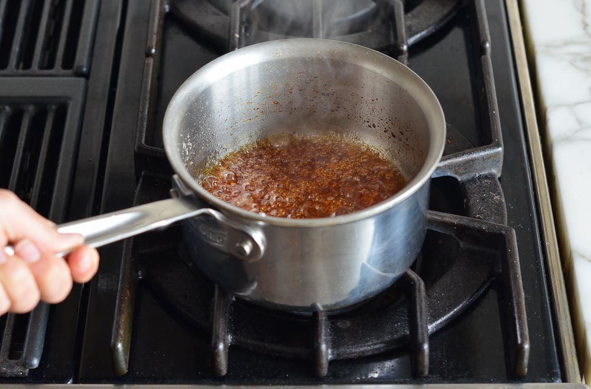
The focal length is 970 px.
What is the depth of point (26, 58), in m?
0.758
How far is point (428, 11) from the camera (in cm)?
75.8
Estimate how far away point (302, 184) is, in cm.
66.9
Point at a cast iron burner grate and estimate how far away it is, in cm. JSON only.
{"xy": [343, 332], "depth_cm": 58.4}
